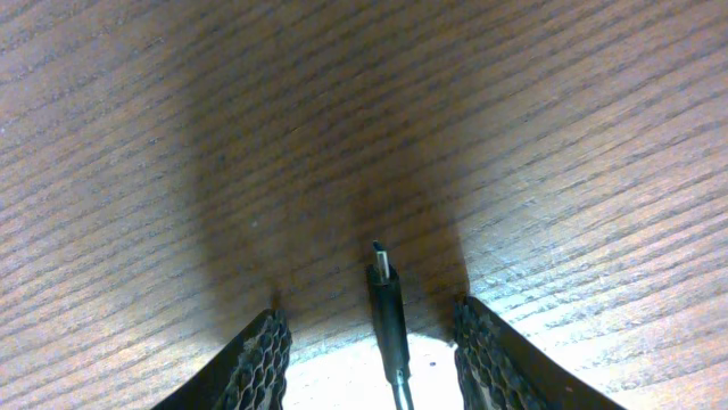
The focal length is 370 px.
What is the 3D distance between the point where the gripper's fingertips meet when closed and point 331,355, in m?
0.010

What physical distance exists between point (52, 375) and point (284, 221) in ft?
0.265

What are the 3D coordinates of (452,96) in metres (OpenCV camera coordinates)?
(0.020, -0.024, 0.082)

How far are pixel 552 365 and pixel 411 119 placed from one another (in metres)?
0.055

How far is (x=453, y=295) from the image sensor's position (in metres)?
0.094

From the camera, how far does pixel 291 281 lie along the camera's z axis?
0.307ft

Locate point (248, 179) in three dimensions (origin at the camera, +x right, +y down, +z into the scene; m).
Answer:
(-0.027, -0.006, 0.088)

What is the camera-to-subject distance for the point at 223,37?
0.080m

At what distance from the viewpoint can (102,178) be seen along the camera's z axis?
8.8cm

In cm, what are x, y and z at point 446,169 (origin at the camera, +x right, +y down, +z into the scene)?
(2.0, -0.8, 8.6)

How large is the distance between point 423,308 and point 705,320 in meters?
0.073

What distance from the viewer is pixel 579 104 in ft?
0.270

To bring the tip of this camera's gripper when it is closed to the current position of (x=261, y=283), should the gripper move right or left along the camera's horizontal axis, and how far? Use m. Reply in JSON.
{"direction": "left", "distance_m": 0.025}

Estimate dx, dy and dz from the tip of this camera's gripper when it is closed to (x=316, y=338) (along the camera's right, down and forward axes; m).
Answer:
(-0.011, 0.001, 0.003)

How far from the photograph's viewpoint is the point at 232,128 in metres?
0.085

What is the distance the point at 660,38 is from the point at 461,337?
77 millimetres

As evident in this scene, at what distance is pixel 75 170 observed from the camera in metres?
0.088

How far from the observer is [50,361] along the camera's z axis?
101 millimetres

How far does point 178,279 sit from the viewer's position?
0.310ft

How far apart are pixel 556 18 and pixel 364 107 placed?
0.045 m
